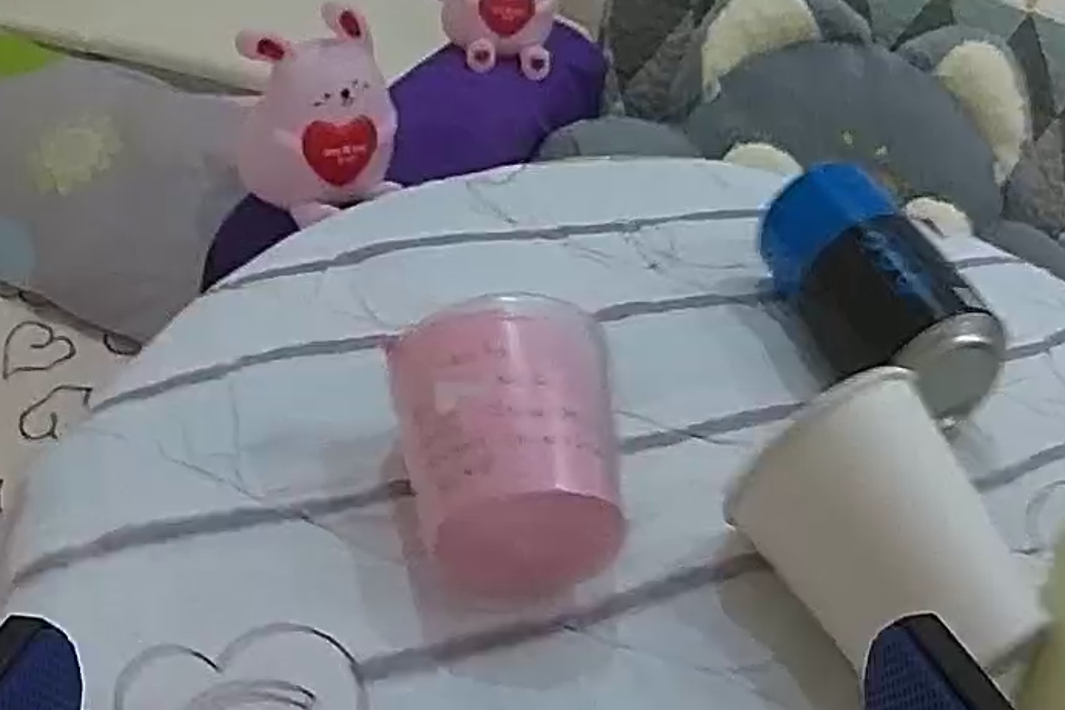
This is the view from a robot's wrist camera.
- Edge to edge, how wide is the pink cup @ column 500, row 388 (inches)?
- About 2.3 in.
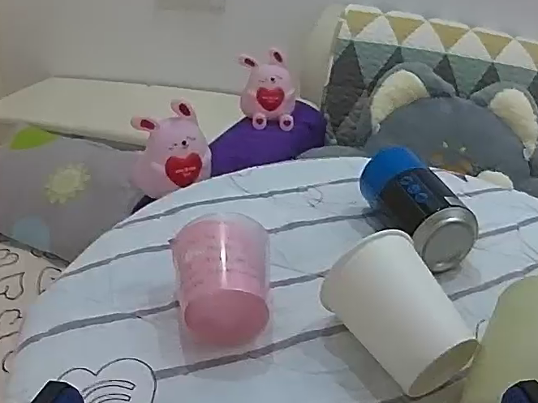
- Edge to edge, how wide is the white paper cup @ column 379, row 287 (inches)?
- About 2.3 in.
